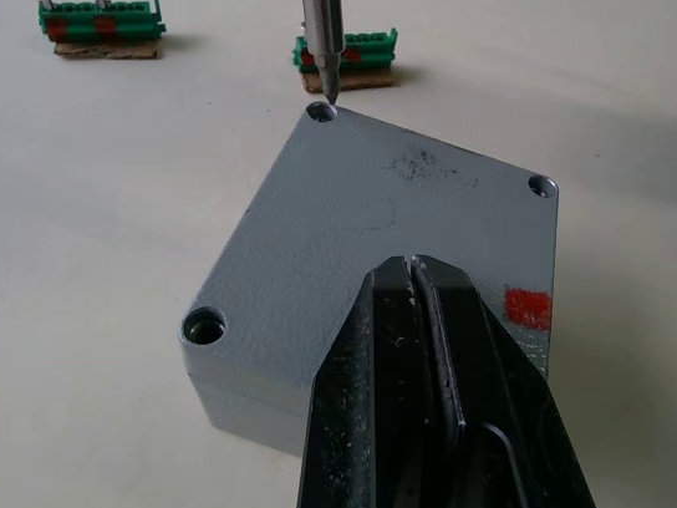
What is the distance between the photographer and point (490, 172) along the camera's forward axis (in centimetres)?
12.8

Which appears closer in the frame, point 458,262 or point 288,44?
point 458,262

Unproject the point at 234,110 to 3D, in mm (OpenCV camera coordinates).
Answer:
(-44, -61, 209)

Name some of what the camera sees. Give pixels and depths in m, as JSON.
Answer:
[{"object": "lid", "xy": [387, 221], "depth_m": 0.114}]

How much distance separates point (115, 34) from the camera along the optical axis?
21.4cm

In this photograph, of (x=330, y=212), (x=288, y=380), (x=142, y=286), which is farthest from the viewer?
(x=142, y=286)

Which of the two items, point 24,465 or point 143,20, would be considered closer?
point 24,465

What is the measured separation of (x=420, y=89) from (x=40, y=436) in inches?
7.93

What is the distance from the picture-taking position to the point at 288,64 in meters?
0.231

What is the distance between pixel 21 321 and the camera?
5.80 inches

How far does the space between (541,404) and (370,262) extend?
0.168 feet

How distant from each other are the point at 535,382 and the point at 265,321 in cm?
5.2

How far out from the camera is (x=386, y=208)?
0.117m

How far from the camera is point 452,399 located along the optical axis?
6.1cm

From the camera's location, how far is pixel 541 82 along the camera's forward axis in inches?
9.87

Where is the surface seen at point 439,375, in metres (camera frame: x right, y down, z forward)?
(0.014, 0.016, 0.066)

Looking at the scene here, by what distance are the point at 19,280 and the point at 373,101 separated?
0.511 feet

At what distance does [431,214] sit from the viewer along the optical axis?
117 millimetres
